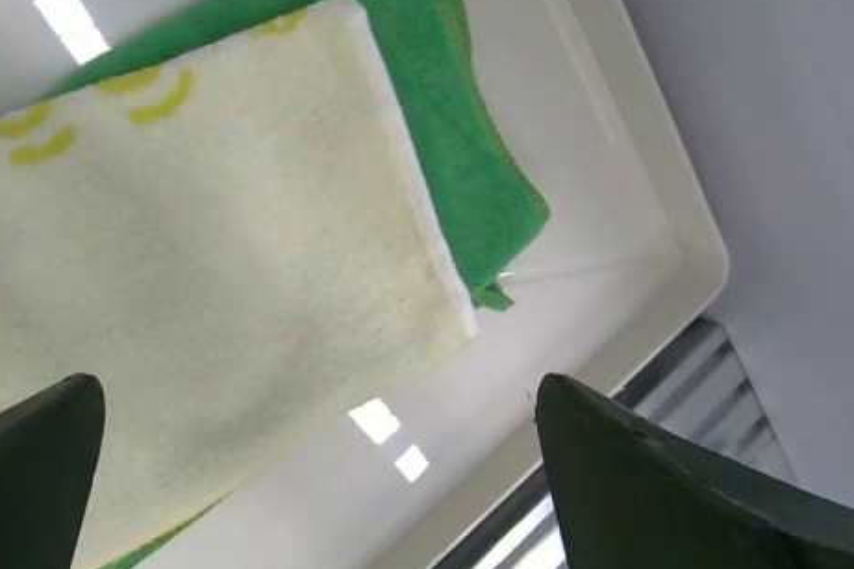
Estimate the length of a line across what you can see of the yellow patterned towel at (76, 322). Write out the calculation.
Actual size ≈ 13.8 cm
Edge pixels: (2, 118), (155, 536)
Apparent size = √((155 − 2)² + (536 − 118)²) = 445 px
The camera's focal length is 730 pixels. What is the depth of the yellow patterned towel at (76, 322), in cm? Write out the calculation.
Depth = focal length × actual size / apparent size = 730 × 13.8 / 445 = 22.6 cm
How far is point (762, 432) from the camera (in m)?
0.424
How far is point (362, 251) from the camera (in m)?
0.245
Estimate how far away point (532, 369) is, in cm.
32.4
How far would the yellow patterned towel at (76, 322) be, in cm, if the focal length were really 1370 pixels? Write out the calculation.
Depth = focal length × actual size / apparent size = 1370 × 13.8 / 445 = 42.5 cm
